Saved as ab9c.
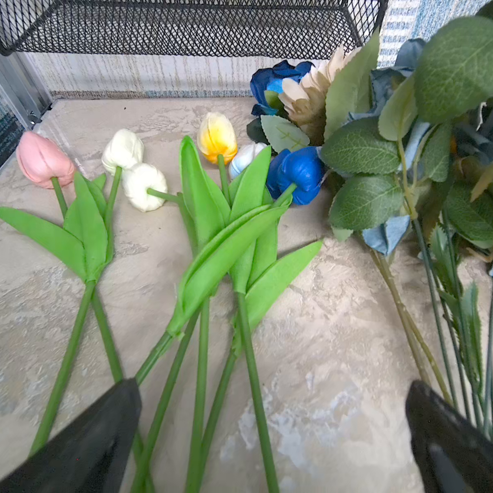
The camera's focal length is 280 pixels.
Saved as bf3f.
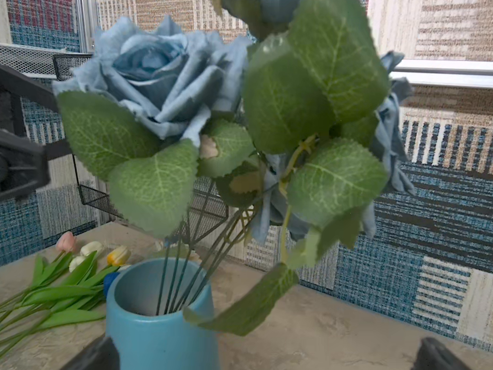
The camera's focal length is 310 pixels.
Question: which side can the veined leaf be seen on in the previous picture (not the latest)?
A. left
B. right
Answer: B

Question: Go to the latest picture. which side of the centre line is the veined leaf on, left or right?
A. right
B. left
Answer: B

